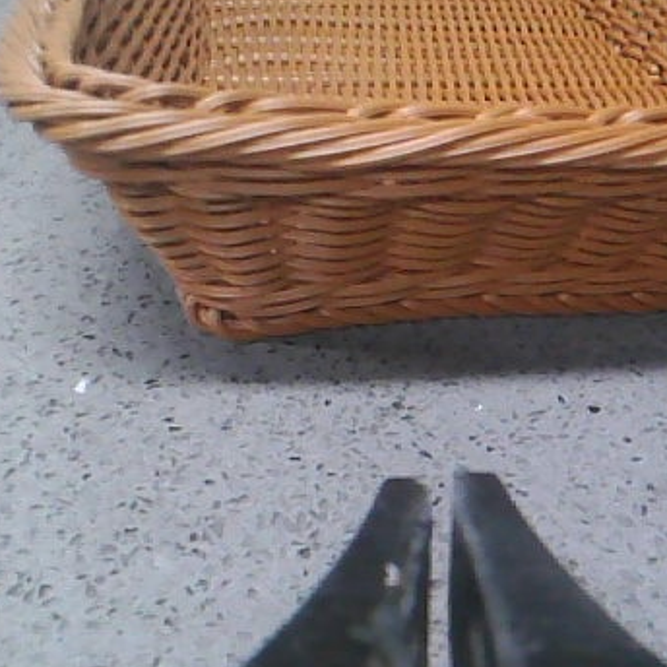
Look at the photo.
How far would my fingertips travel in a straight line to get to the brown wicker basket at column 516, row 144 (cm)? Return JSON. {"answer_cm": 9}
